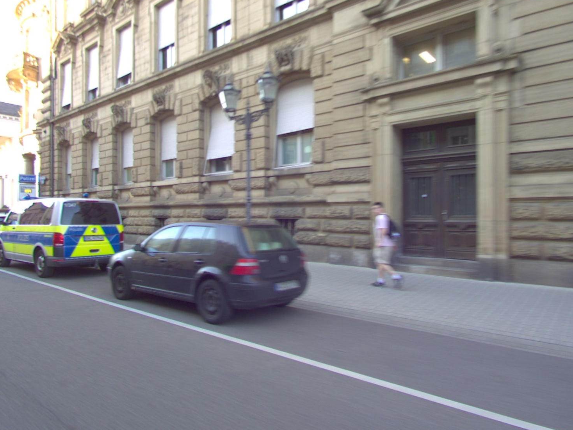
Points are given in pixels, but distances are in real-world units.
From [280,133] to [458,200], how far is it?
6181mm

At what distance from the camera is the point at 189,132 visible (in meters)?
15.7

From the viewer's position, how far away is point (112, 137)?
19.8m

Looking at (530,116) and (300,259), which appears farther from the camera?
(530,116)

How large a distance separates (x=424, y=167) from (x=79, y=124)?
20.0m

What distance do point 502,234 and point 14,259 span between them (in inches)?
479

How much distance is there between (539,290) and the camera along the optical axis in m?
7.67

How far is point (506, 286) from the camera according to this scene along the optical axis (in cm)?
809

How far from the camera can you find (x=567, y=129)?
26.0 feet

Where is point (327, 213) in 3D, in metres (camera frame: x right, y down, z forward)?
(1.15, -0.04, 11.19)

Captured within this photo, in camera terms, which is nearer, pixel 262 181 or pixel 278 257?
pixel 278 257

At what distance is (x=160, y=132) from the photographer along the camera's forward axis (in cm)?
1779

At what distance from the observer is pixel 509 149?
848cm

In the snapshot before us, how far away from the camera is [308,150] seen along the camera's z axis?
12.9 meters

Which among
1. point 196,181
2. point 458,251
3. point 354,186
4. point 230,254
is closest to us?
point 230,254

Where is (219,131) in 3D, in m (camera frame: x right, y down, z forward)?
(-2.69, -3.24, 15.32)

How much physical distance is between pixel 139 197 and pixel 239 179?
6720 mm

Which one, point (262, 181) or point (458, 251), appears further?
point (262, 181)

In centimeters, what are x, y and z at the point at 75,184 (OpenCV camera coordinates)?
(-1253, -173, 2249)

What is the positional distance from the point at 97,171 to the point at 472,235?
18.4m

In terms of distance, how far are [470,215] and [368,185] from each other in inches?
100.0

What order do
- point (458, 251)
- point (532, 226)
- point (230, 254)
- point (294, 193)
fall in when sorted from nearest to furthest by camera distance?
1. point (230, 254)
2. point (532, 226)
3. point (458, 251)
4. point (294, 193)

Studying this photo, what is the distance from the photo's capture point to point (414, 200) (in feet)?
34.3
